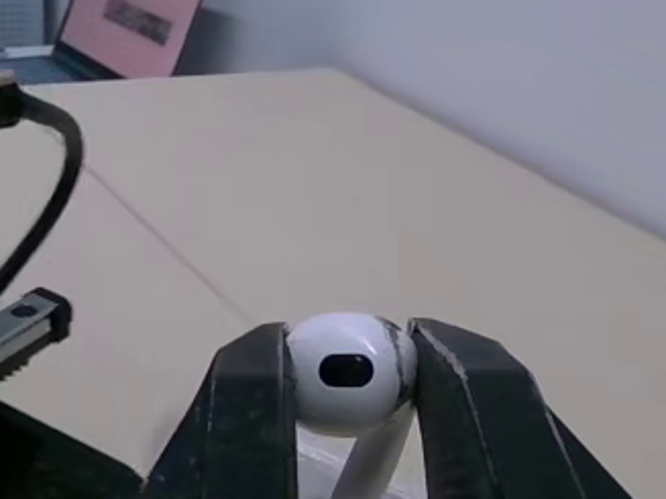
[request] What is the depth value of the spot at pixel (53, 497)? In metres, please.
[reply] 0.163 metres.
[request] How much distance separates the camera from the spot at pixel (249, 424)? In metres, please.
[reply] 0.073 metres.
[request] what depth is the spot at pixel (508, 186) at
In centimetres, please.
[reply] 72.8 centimetres.
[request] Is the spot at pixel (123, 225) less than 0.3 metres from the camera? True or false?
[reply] False.
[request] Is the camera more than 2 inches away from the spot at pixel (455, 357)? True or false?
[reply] True.
